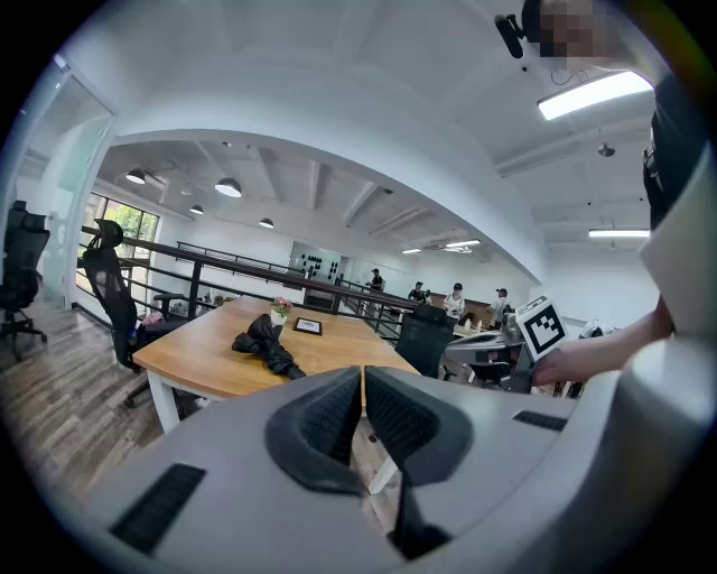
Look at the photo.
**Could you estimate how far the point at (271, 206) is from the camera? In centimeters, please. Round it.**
502 cm

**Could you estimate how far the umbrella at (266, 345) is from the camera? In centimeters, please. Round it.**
47 cm

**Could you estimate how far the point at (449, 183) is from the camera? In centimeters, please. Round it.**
171 cm

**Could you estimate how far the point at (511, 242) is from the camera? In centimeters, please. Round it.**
221 cm

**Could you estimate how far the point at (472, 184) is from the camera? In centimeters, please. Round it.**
184 cm

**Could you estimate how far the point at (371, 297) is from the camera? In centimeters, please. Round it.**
153 cm

